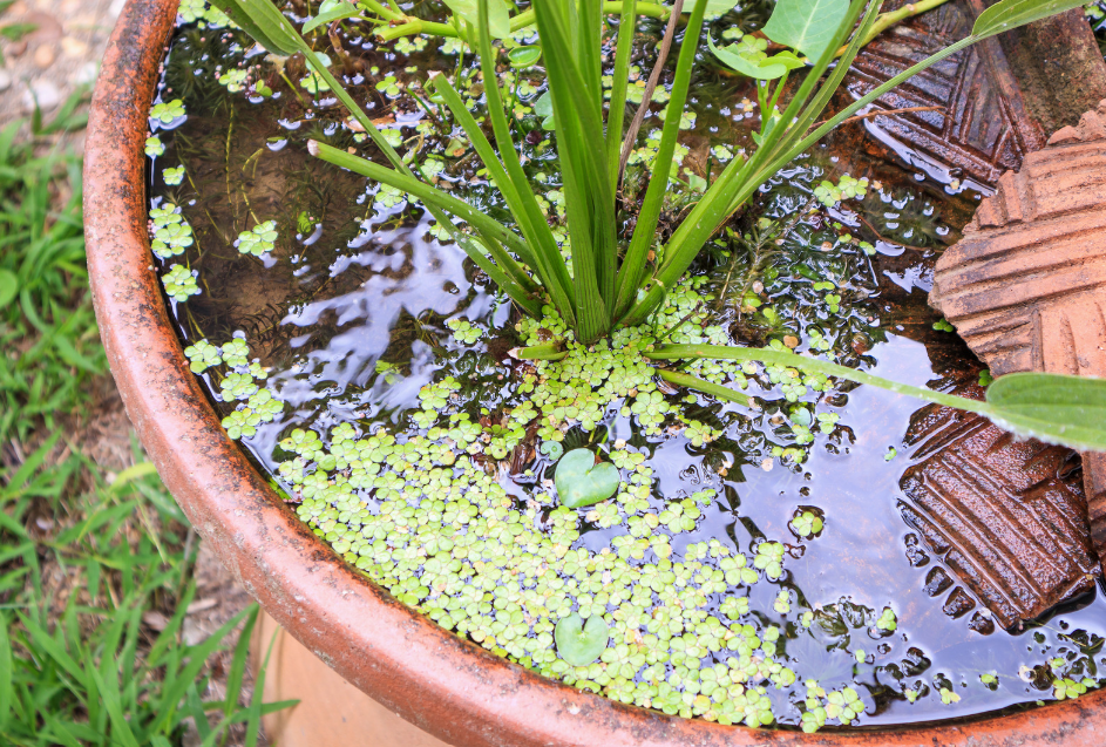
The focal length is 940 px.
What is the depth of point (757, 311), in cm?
45.6
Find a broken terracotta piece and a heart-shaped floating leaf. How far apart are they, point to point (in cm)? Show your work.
Broken terracotta piece: at (996, 517), depth ≈ 39.4 cm
Heart-shaped floating leaf: at (584, 479), depth ≈ 40.9 cm
Offset in the image plane ≈ 17.3 cm
Depth offset = 40.9 − 39.4 = 1.5 cm
Straight-line distance = √(offset in the image plane² + depth offset²) = √(17.3² + 1.5²) = 17.4 cm
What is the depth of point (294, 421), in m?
0.435
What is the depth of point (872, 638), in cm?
38.3
